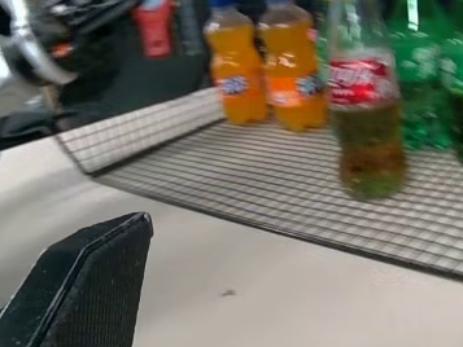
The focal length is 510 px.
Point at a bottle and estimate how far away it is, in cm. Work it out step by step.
Position in the image: (365, 96)
Edge pixels: (329, 77), (395, 71)
Size in pixels = √((395 - 329)² + (77 - 71)²) = 66 px
Physical size ≈ 4.7 cm
Depth = focal length × physical size / size in pixels = 510 × 4.7 / 66 = 36.3 cm
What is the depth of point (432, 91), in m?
0.432
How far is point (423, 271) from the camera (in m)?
0.299
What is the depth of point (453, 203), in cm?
37.0
